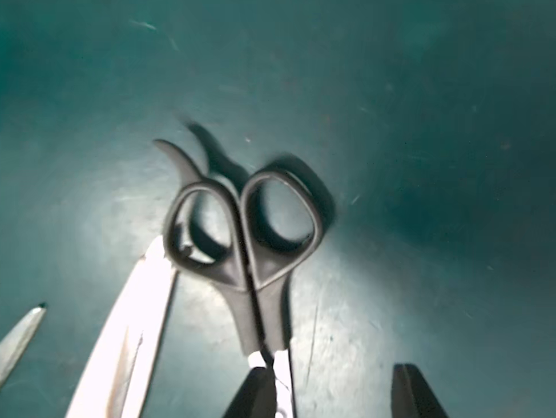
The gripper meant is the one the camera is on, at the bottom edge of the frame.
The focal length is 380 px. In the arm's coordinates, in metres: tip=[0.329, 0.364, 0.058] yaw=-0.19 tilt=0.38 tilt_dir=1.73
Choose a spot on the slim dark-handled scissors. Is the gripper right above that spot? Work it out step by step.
Slim dark-handled scissors: at (249, 271)
Going straight down, the gripper lands at: (343, 318)
Gap right in the picture ≈ -0.034 m
Gap up in the picture ≈ 0.015 m
Picture right, in the arm's axes = (cos(yaw), sin(yaw)) = (cos(-0.19), sin(-0.19)) = (0.982, -0.189)
Picture up, in the arm's axes = (-sin(yaw), cos(yaw)) = (0.189, 0.982)
Move = gap right · picture right + gap up · picture up = -0.034 · (0.982, -0.189) + 0.015 · (0.189, 0.982) = (-0.031, 0.021) m
New position = tip + move = (0.329, 0.364) + (-0.031, 0.021) = (0.298, 0.385) m
Length of the move = √((-0.031)² + 0.021²) = 0.037 m
Lined up (within 0.02 m)? 0.037 ≥ 0.02, so no
